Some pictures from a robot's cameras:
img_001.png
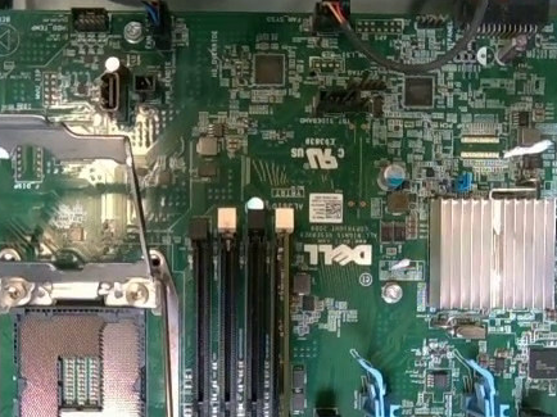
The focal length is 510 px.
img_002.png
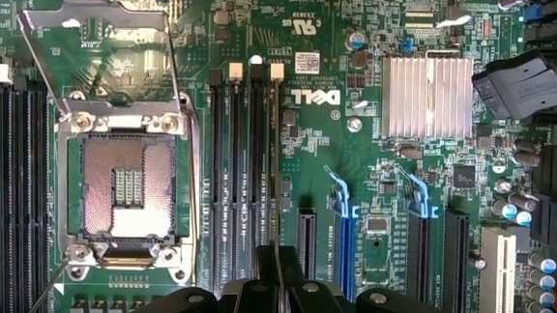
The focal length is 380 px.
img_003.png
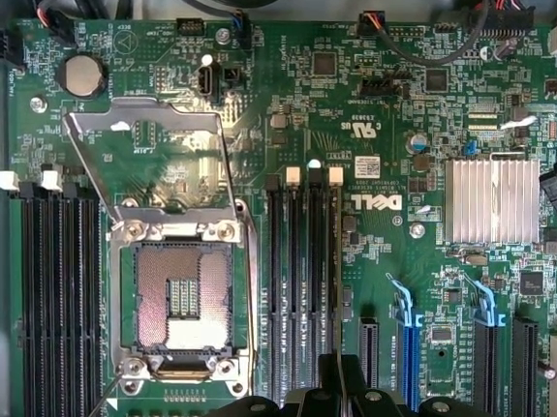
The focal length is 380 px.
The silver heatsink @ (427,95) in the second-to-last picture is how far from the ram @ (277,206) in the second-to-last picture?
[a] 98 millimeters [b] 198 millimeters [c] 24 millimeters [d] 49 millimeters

a

